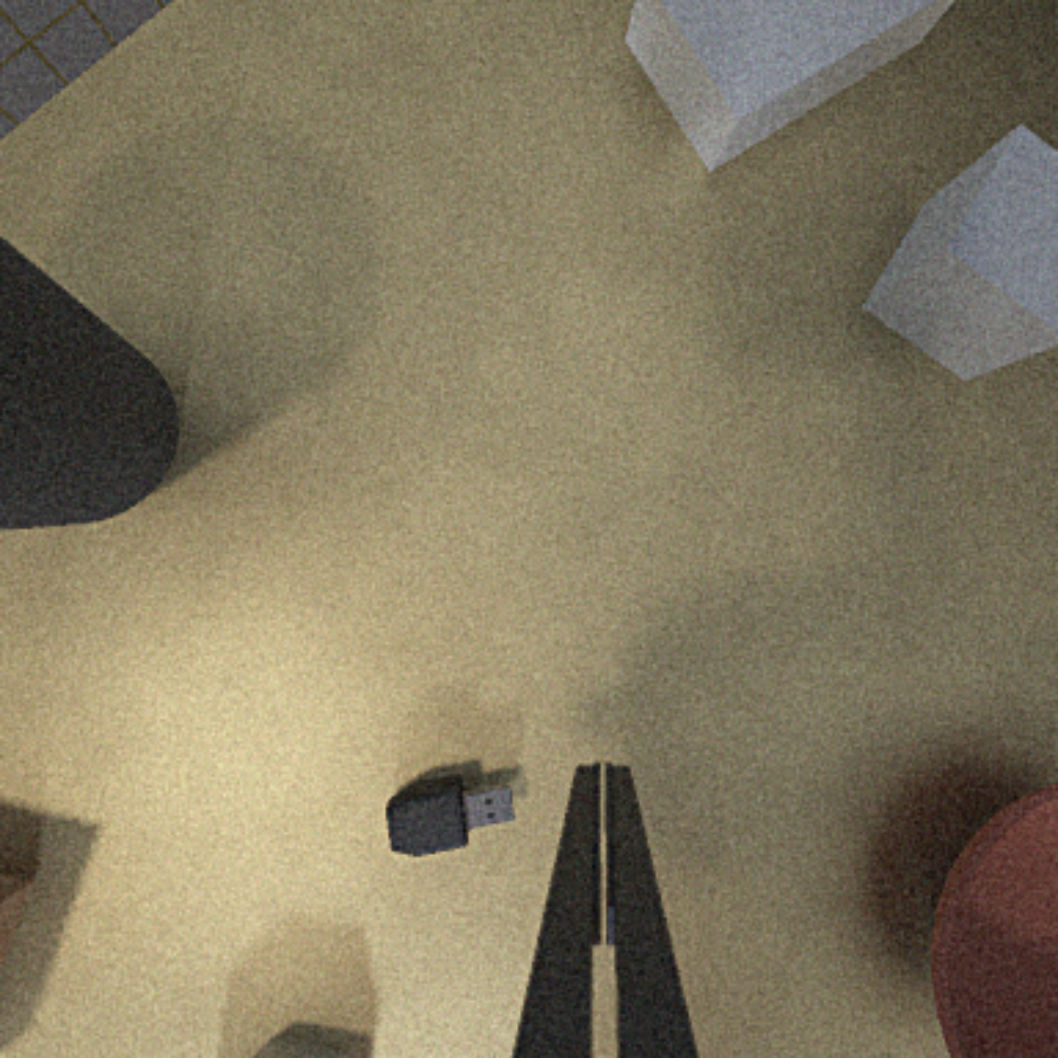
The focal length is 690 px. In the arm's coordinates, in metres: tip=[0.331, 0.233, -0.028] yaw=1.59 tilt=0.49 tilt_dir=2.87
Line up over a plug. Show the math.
Plug: pixel (444, 814)
Where the gripper would land: (563, 698)
Offset right in the picture ≈ -0.030 m
Offset up in the picture ≈ -0.024 m
Picture right, in the arm's axes = (cos(yaw), sin(yaw)) = (cos(1.59), sin(1.59)) = (-0.019, 1.000)
Picture up, in the arm's axes = (-sin(yaw), cos(yaw)) = (-1.000, -0.019)
Move = offset right · picture right + offset up · picture up = -0.030 · (-0.019, 1.000) + (-0.024) · (-1.000, -0.019) = (0.025, -0.030) m
Target = tip + move = (0.331, 0.233) + (0.025, -0.030) = (0.356, 0.203) m
Distance to move = √(0.025² + (-0.030)²) = 0.039 m
Lined up to begin with (within 0.02 m)? 0.039 ≥ 0.02, so no
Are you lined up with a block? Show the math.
Block: pixel (764, 59)
Where the gripper would land: (563, 698)
Offset right in the picture ≈ 0.050 m
Offset up in the picture ≈ 0.163 m
Picture right, in the arm's axes = (cos(yaw), sin(yaw)) = (cos(1.59), sin(1.59)) = (-0.019, 1.000)
Picture up, in the arm's axes = (-sin(yaw), cos(yaw)) = (-1.000, -0.019)
Move = offset right · picture right + offset up · picture up = 0.050 · (-0.019, 1.000) + 0.163 · (-1.000, -0.019) = (-0.164, 0.047) m
Target = tip + move = (0.331, 0.233) + (-0.164, 0.047) = (0.167, 0.280) m
Distance to move = √((-0.164)² + 0.047²) = 0.171 m
Lined up (within 0.02 m)? 0.171 ≥ 0.02, so no
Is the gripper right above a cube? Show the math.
Cube: pixel (1004, 257)
Where the gripper would land: (563, 698)
Offset right in the picture ≈ 0.103 m
Offset up in the picture ≈ 0.109 m
Picture right, in the arm's axes = (cos(yaw), sin(yaw)) = (cos(1.59), sin(1.59)) = (-0.019, 1.000)
Picture up, in the arm's axes = (-sin(yaw), cos(yaw)) = (-1.000, -0.019)
Move = offset right · picture right + offset up · picture up = 0.103 · (-0.019, 1.000) + 0.109 · (-1.000, -0.019) = (-0.111, 0.101) m
Target = tip + move = (0.331, 0.233) + (-0.111, 0.101) = (0.220, 0.334) m
Distance to move = √((-0.111)² + 0.101²) = 0.150 m
Lined up (within 0.02 m)? 0.150 ≥ 0.02, so no
